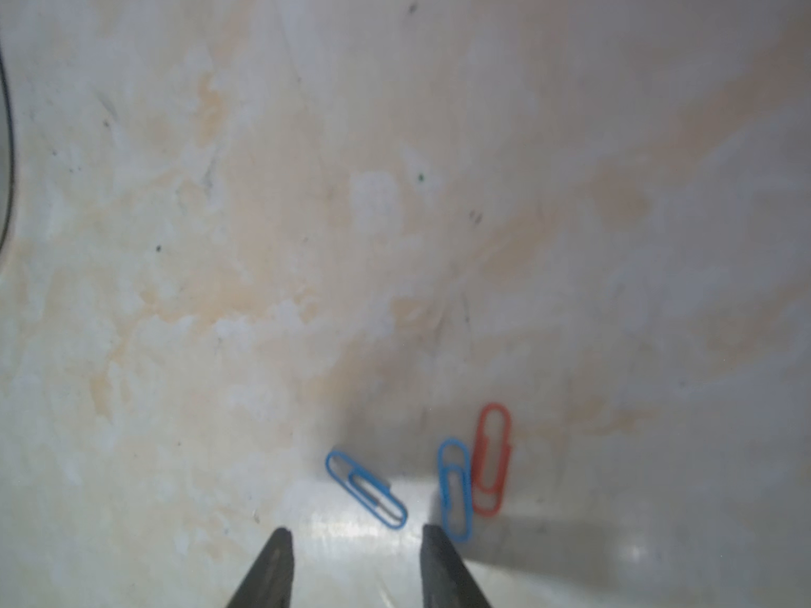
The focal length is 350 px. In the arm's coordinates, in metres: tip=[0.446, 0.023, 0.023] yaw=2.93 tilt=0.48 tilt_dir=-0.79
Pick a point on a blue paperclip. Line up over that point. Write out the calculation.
Blue paperclip: pixel (451, 467)
Where the gripper would land: (372, 517)
Error right in the picture ≈ 0.021 m
Error up in the picture ≈ 0.020 m
Picture right, in the arm's axes = (cos(yaw), sin(yaw)) = (cos(2.93), sin(2.93)) = (-0.978, 0.210)
Picture up, in the arm's axes = (-sin(yaw), cos(yaw)) = (-0.210, -0.978)
Move = error right × picture right + error up × picture up = 0.021 × (-0.978, 0.210) + 0.020 × (-0.210, -0.978) = (-0.025, -0.015) m
New position = tip + move = (0.446, 0.023) + (-0.025, -0.015) = (0.421, 0.008) m
Distance to move = √((-0.025)² + (-0.015)²) = 0.029 m
Lined up before the move (within 0.02 m)? 0.029 ≥ 0.02, so no
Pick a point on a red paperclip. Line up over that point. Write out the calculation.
Red paperclip: pixel (490, 408)
Where the gripper would land: (372, 517)
Error right in the picture ≈ 0.029 m
Error up in the picture ≈ 0.036 m
Picture right, in the arm's axes = (cos(yaw), sin(yaw)) = (cos(2.93), sin(2.93)) = (-0.978, 0.210)
Picture up, in the arm's axes = (-sin(yaw), cos(yaw)) = (-0.210, -0.978)
Move = error right × picture right + error up × picture up = 0.029 × (-0.978, 0.210) + 0.036 × (-0.210, -0.978) = (-0.036, -0.029) m
New position = tip + move = (0.446, 0.023) + (-0.036, -0.029) = (0.410, -0.006) m
Distance to move = √((-0.036)² + (-0.029)²) = 0.046 m
Lined up before the move (within 0.02 m)? 0.046 ≥ 0.02, so no
